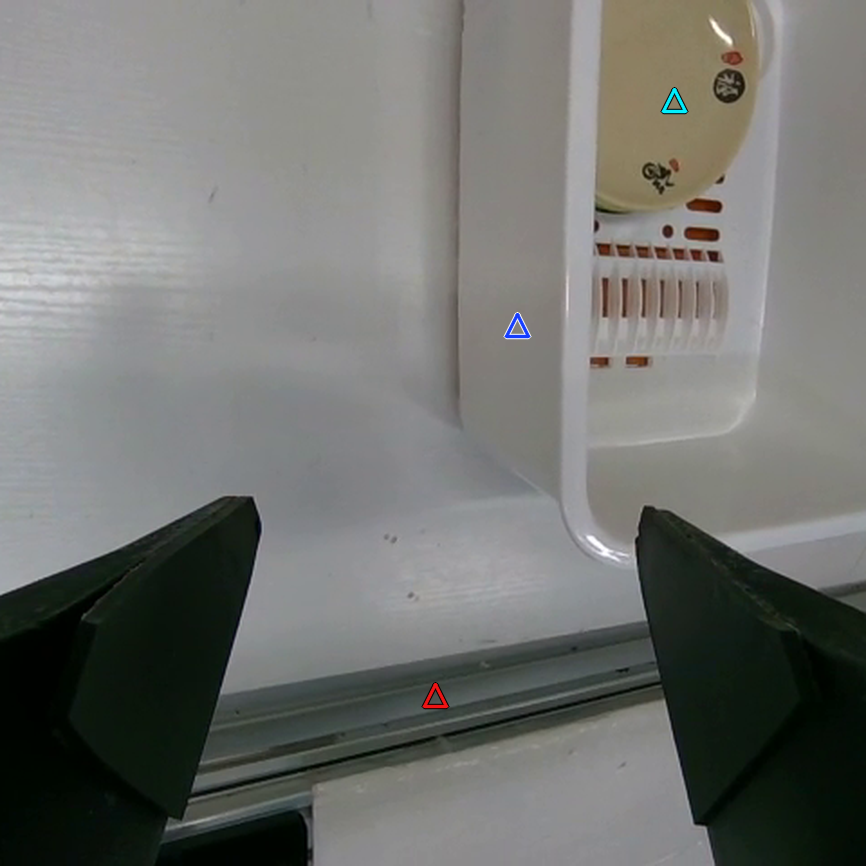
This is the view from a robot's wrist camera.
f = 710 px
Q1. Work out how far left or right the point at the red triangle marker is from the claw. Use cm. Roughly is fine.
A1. left by 2 centimeters

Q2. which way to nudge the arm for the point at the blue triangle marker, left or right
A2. right

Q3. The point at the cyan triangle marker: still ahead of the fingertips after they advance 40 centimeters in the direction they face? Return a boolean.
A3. false

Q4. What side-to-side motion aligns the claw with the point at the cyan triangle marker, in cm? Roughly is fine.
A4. right by 12 centimeters

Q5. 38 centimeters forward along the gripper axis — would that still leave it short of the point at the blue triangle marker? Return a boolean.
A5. false

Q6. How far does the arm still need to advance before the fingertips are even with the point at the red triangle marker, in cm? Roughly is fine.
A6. about 9 centimeters

